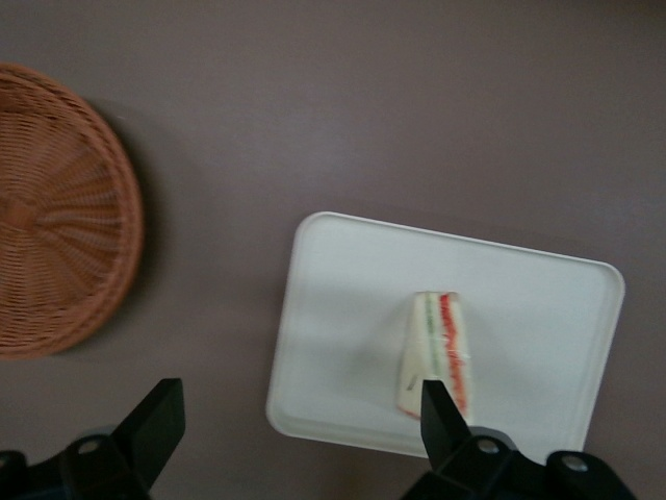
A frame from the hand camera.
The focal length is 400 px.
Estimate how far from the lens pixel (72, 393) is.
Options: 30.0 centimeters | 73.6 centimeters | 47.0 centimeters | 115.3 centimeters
47.0 centimeters
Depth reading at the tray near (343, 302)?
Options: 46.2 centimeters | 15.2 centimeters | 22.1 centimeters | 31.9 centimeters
46.2 centimeters
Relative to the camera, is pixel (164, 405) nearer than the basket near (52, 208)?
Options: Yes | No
Yes
